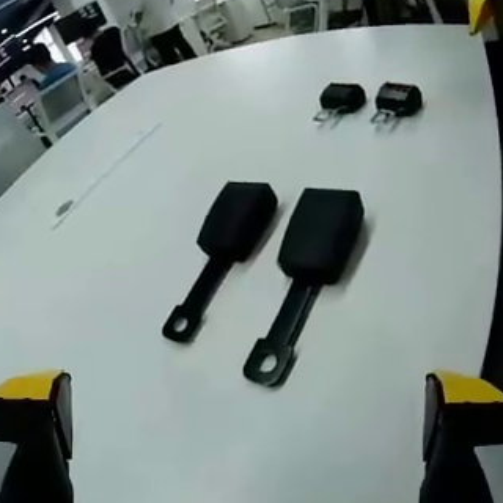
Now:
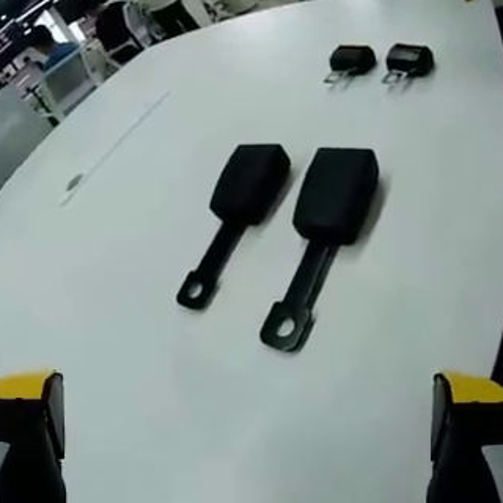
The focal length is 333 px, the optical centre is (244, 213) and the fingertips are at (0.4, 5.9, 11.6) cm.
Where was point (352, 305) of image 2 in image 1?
[335, 343]
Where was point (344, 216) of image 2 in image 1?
[328, 257]
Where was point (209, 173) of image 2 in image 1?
[199, 209]
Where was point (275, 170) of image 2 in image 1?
[263, 208]
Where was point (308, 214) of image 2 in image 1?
[293, 253]
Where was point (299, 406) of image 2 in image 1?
[280, 439]
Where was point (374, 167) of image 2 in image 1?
[359, 209]
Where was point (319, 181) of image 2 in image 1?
[305, 221]
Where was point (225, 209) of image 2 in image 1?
[212, 245]
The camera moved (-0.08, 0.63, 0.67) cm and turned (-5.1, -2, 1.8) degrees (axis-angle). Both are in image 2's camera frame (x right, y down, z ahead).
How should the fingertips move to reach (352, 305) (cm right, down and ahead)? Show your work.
In image 1: (335, 343)
Lens distortion: too large to triangulate
Depth by eye ≈ 19.4 cm
Right of the camera ≈ 6.7 cm
Down from the camera ≈ 5.8 cm
From the fingertips = (right, down, depth) − fingertips = (6.7, 5.8, 19.4) − (0.4, 5.9, 11.6) = (6.3, -0.1, 7.8) cm
Between the fingers? no
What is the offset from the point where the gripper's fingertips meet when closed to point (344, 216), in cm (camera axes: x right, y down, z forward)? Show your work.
In image 1: (328, 257)
Lens distortion: small
With the camera's turn undone = (328, 257) rotated by (5.1, 2, -1.8) degrees = (341, 225)
Parallax in y = 225 − 216 = 9 px, too small to triangulate
Depth by eye ≈ 21.3 cm
Right of the camera ≈ 6.6 cm
Down from the camera ≈ 0.3 cm
From the fingertips = (right, down, depth) − fingertips = (6.6, 0.3, 21.3) − (0.4, 5.9, 11.6) = (6.2, -5.6, 9.7) cm
Between the fingers? no
